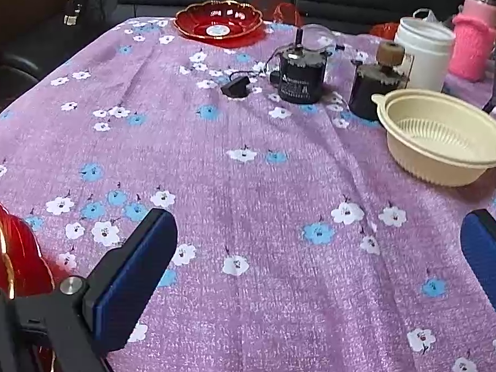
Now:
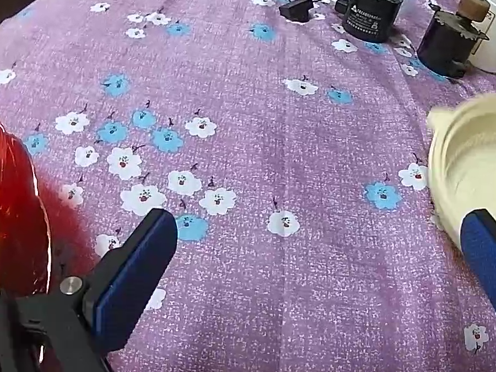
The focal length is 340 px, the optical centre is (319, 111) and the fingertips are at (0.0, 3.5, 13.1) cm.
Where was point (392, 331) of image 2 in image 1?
[338, 341]
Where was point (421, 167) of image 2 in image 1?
[350, 204]
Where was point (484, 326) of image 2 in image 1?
[429, 329]
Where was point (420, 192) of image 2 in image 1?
[350, 225]
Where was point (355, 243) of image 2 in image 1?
[298, 274]
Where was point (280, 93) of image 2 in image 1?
[225, 163]
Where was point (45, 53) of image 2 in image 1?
[29, 150]
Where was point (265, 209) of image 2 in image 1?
[219, 256]
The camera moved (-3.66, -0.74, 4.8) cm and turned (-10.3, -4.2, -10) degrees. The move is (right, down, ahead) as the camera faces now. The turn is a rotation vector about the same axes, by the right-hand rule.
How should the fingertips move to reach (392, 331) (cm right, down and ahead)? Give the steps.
Same point in image 1: (338, 341)
Lens distortion: large, but it mostly cancels out here
Without the rotation = (338, 341) rotated by (10.3, 4.2, 10) degrees = (328, 263)
Disparity in y = 263 − 331 = -68 px
Pixels from centre = 263 − 111 = 152 px
Depth = (focal length × move down − pixels from centre × move ahead) ÷ disparity = (340 × (-0.74) − 152 × 4.8) ÷ (-68) = (-251.6 − 729.6) ÷ (-68) = -981.2 ÷ (-68) = 14.4 cm
Right of the camera ≈ 3.7 cm
Down from the camera ≈ 11.2 cm
From the fingertips = (right, down, depth) − fingertips = (3.7, 11.2, 14.4) − (0.0, 3.5, 13.1) = (3.7, 7.7, 1.3) cm
Between the fingers? no
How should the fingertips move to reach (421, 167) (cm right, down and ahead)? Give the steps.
Same point in image 1: (350, 204)
Lens distortion: too large to triangulate
Depth by eye ≈ 23.7 cm
Right of the camera ≈ 7.4 cm
Down from the camera ≈ 4.0 cm
From the fingertips = (right, down, depth) − fingertips = (7.4, 4.0, 23.7) − (0.0, 3.5, 13.1) = (7.4, 0.5, 10.6) cm
Between the fingers? no
